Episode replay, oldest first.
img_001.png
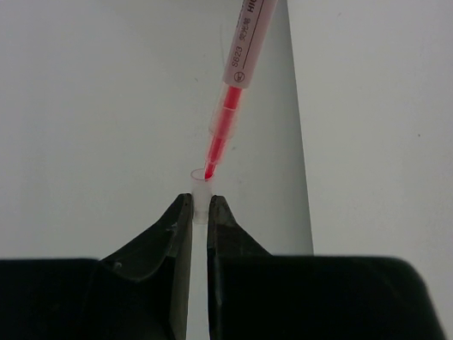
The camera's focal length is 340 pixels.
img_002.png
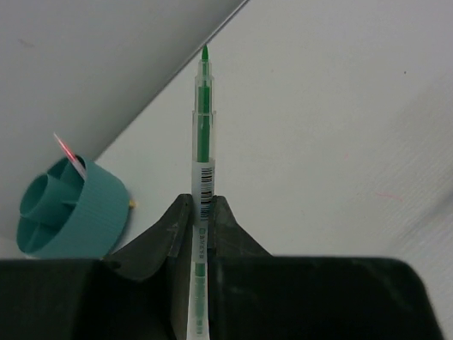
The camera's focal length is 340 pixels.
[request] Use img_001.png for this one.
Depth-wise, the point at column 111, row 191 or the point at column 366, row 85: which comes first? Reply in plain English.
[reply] the point at column 366, row 85
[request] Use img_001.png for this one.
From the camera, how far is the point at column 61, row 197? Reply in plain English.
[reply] 67.3 cm, roughly.
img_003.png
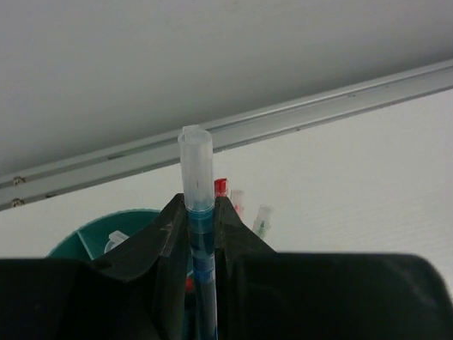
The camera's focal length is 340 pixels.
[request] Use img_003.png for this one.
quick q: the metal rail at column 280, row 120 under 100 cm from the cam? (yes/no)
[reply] Yes.
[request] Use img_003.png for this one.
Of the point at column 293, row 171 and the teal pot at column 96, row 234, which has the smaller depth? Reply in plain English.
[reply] The teal pot at column 96, row 234 is closest.
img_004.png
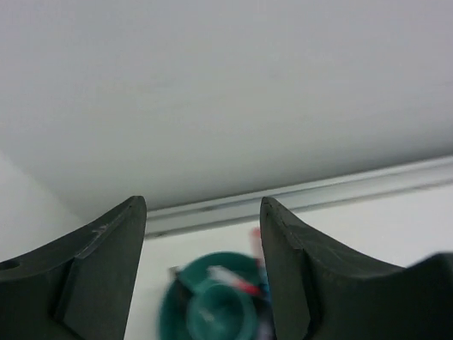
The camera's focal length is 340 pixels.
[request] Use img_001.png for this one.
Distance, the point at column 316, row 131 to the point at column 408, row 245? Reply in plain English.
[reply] I get 29.6 cm.
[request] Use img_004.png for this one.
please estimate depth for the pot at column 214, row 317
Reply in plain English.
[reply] I'd say 37.2 cm.
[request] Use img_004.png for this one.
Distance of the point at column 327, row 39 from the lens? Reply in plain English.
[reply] 35.8 cm.
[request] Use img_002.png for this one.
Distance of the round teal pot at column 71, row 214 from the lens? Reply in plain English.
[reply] It's 39.4 cm away.
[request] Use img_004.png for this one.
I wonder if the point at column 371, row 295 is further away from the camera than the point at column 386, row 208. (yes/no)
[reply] No.
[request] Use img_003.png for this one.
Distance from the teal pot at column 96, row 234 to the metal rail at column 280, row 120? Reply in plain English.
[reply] Just about 25.2 cm.
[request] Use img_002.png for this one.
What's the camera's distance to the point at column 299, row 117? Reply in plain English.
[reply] That's 40.0 cm.
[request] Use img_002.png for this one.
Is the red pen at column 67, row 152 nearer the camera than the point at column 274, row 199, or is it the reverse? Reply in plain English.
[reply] The point at column 274, row 199 is in front.
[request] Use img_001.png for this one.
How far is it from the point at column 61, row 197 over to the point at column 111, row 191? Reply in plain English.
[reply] ~10.2 cm
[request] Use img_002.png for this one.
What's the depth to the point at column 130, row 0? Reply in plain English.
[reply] It's 56.1 cm away.
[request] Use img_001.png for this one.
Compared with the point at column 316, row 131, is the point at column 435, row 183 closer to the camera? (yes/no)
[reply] Yes.
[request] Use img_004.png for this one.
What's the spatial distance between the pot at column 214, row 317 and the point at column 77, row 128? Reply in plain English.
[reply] approx 28.2 cm
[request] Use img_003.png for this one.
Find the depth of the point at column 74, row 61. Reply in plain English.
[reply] The camera is 31.1 cm from the point at column 74, row 61.
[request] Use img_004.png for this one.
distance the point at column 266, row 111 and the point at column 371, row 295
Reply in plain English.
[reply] Looks like 40.1 cm.
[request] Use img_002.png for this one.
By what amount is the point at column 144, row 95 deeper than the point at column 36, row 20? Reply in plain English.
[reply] Depth difference is 15.2 cm.
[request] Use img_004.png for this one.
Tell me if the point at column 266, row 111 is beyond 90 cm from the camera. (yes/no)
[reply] No.
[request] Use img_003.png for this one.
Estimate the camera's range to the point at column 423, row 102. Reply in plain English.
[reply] Somewhere near 37.9 cm.
